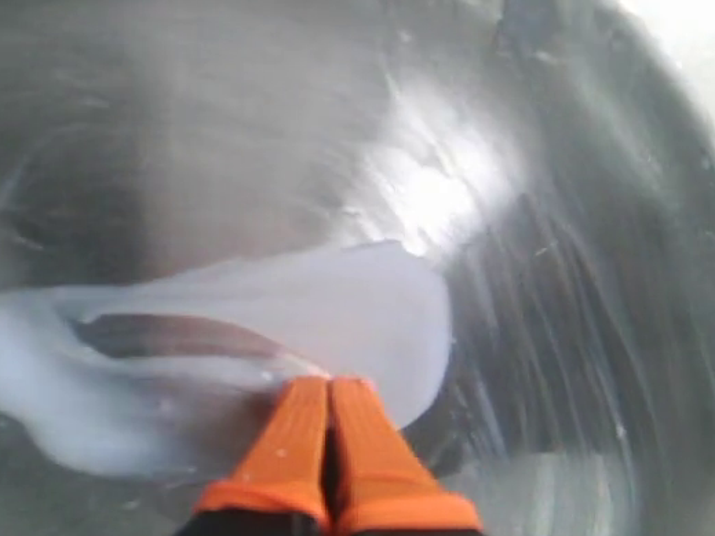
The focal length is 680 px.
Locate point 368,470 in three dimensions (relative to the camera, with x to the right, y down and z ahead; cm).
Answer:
(0.1, 2.5, 8.7)

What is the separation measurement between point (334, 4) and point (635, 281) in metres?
0.08

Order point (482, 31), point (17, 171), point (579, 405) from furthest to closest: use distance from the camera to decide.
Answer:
point (579, 405), point (482, 31), point (17, 171)

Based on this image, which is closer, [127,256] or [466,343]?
[127,256]

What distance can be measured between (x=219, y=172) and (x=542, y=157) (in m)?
0.06

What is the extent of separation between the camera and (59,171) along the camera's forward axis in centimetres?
9.7

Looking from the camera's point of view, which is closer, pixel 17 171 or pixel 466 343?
pixel 17 171

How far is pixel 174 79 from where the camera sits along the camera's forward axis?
10.0cm

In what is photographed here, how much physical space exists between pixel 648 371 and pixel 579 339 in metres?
0.02

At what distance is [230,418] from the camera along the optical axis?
0.384ft

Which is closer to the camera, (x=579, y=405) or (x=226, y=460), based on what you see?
(x=226, y=460)

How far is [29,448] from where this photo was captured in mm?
105

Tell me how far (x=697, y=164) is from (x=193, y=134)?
0.10 m

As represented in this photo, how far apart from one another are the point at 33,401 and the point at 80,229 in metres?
0.03

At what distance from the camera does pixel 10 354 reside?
0.10 meters

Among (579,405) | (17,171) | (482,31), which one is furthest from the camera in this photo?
(579,405)

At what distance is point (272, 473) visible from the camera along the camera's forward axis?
0.276ft

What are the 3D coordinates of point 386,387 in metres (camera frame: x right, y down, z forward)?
(0.005, 0.022, 0.127)

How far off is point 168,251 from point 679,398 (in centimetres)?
11.3

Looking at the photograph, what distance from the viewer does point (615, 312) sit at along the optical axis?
0.465ft

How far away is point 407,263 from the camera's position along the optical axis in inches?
4.82

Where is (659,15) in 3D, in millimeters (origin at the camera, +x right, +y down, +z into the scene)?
(58, -49, 134)

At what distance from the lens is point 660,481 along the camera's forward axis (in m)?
0.16
